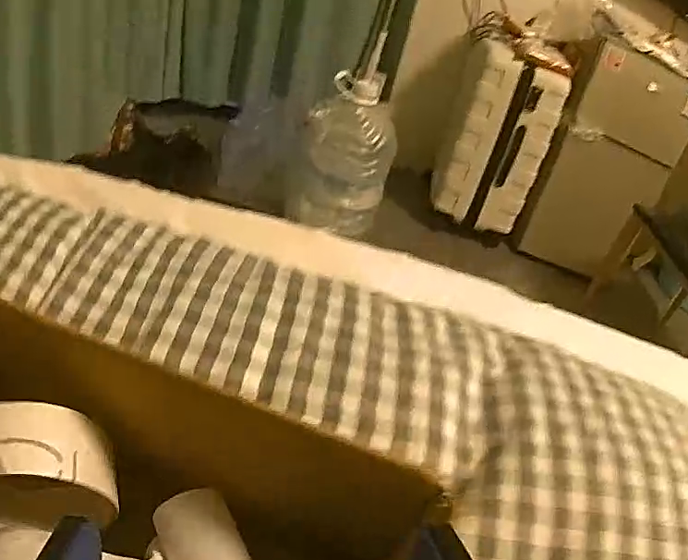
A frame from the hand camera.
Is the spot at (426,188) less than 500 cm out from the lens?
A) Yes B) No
A
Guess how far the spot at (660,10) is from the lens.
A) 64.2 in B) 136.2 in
A
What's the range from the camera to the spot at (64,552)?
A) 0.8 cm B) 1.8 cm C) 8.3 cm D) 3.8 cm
C
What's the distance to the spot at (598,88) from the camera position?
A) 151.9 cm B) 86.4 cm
A
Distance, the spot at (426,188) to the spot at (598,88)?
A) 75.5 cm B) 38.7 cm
A
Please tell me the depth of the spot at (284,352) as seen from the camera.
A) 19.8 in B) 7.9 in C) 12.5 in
C
